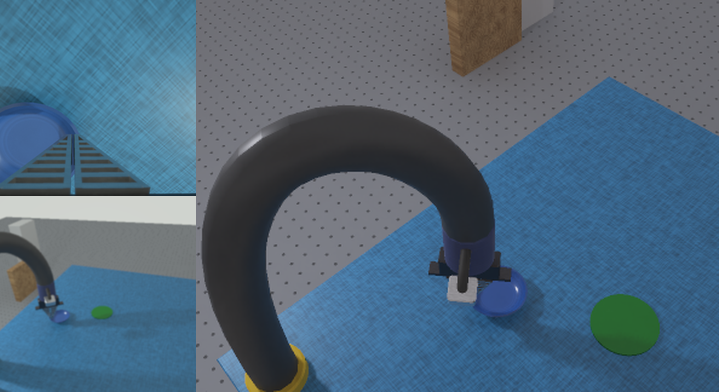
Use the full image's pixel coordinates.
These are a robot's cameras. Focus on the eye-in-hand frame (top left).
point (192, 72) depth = 7.1 in
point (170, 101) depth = 7.3 in
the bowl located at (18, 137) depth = 6.5 in
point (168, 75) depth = 6.9 in
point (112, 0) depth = 5.8 in
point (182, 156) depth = 8.2 in
